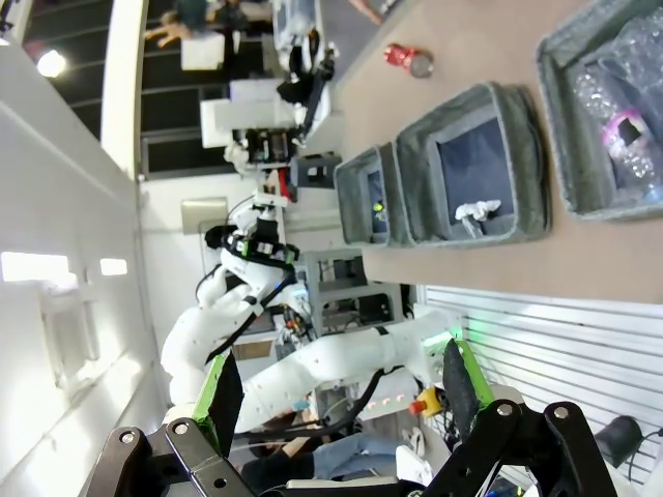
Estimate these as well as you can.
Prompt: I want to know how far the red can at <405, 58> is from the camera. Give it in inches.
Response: 26.7in

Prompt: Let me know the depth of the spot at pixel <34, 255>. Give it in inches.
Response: 79.4in

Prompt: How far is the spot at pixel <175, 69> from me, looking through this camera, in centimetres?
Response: 511.0cm

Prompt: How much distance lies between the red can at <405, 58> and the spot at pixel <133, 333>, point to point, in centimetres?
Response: 460.1cm

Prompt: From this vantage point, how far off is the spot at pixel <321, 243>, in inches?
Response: 145.2in

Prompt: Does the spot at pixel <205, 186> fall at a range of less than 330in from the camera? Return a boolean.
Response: true

